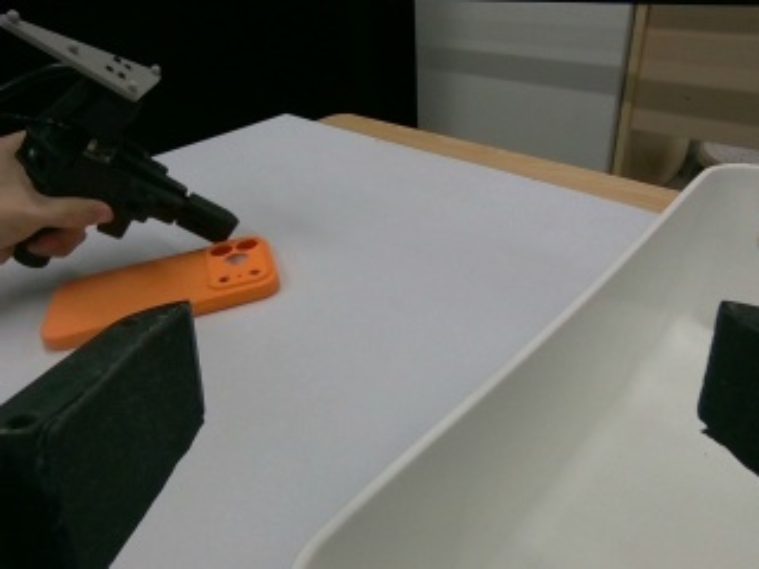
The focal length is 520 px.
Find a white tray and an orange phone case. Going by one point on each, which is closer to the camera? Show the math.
White tray: at (568, 475), depth: about 21.6 cm
Orange phone case: at (224, 276), depth: about 35.3 cm
Compare the depths: 21.6 < 35.3
Closer: white tray
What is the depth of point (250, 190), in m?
0.507
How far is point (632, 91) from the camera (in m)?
1.359
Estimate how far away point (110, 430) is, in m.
0.066
